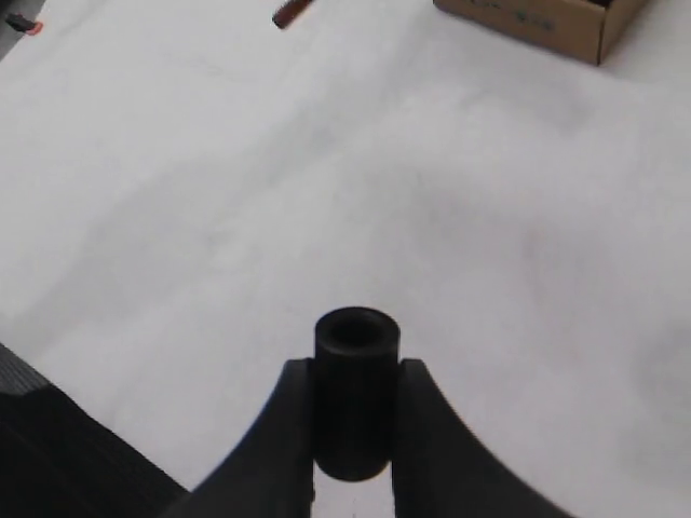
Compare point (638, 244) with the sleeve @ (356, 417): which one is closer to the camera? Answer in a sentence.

Between the sleeve @ (356, 417) and point (638, 244), the nearer to the camera turns out to be the sleeve @ (356, 417).

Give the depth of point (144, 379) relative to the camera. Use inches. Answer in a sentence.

Looking through the camera, point (144, 379) is about 15.8 in away.

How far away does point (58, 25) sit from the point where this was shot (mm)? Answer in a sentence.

Point (58, 25) lies at roughly 600 mm from the camera.

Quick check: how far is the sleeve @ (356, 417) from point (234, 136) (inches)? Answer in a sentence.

Measured in 3D, the distance from the sleeve @ (356, 417) to point (234, 136) is 15.1 in.

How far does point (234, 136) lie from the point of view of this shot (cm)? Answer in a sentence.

The z-distance from the camera to point (234, 136) is 45.4 cm.

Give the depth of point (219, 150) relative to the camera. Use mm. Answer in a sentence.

The distance between the lens and point (219, 150) is 454 mm.

